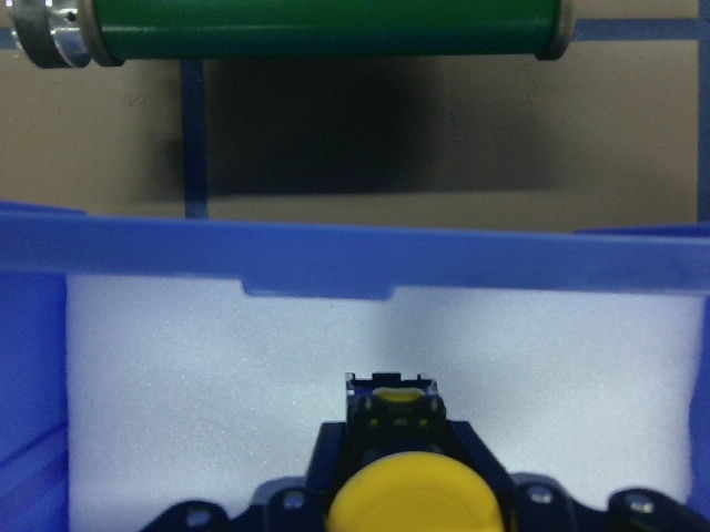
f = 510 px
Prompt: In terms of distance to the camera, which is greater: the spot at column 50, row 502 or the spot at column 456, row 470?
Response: the spot at column 50, row 502

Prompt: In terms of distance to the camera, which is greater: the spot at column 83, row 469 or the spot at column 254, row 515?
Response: the spot at column 83, row 469

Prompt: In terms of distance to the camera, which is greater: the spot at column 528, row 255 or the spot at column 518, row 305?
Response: the spot at column 518, row 305

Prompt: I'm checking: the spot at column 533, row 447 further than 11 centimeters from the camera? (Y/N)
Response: Y

